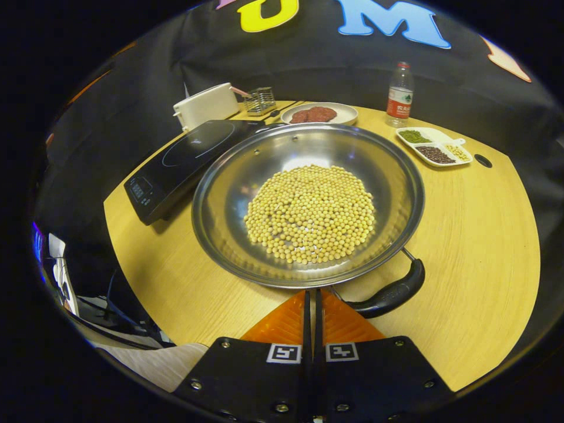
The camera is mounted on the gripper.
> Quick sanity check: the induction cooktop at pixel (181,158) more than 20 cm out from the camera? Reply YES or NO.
YES.
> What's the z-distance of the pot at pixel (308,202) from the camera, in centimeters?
23.9 cm.
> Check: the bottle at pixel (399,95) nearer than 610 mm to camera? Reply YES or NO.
YES.
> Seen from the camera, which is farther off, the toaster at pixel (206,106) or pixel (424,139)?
The toaster at pixel (206,106).
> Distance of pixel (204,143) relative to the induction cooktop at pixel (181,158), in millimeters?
63 mm.
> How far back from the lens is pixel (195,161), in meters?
0.324 m.
